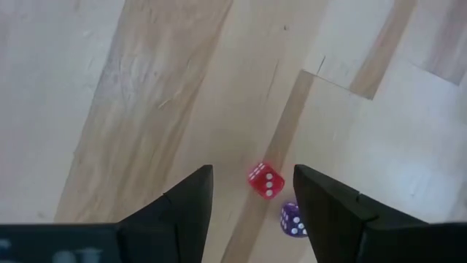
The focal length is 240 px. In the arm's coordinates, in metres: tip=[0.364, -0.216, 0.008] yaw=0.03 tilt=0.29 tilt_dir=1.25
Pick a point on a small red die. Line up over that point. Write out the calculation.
Small red die: pixel (266, 181)
Going straight down, the gripper lands at: (251, 167)
Error right in the picture ≈ 0.008 m
Error up in the picture ≈ -0.006 m
Picture right, in the arm's axes = (cos(yaw), sin(yaw)) = (cos(0.03), sin(0.03)) = (1.000, 0.030)
Picture up, in the arm's axes = (-sin(yaw), cos(yaw)) = (-0.030, 1.000)
Move = error right × picture right + error up × picture up = 0.008 × (1.000, 0.030) + (-0.006) × (-0.030, 1.000) = (0.008, -0.006) m
New position = tip + move = (0.364, -0.216) + (0.008, -0.006) = (0.372, -0.222) m
Length of the move = √(0.008² + (-0.006)²) = 0.010 m
Already lined up (within 0.02 m)? 0.010 < 0.02, so yes
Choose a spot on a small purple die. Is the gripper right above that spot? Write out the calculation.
Small purple die: pixel (292, 225)
Going straight down, the gripper lands at: (251, 167)
Error right in the picture ≈ 0.020 m
Error up in the picture ≈ -0.028 m
Picture right, in the arm's axes = (cos(yaw), sin(yaw)) = (cos(0.03), sin(0.03)) = (1.000, 0.030)
Picture up, in the arm's axes = (-sin(yaw), cos(yaw)) = (-0.030, 1.000)
Move = error right × picture right + error up × picture up = 0.020 × (1.000, 0.030) + (-0.028) × (-0.030, 1.000) = (0.021, -0.027) m
New position = tip + move = (0.364, -0.216) + (0.021, -0.027) = (0.385, -0.243) m
Length of the move = √(0.021² + (-0.027)²) = 0.034 m
Lined up (within 0.02 m)? 0.034 ≥ 0.02, so no
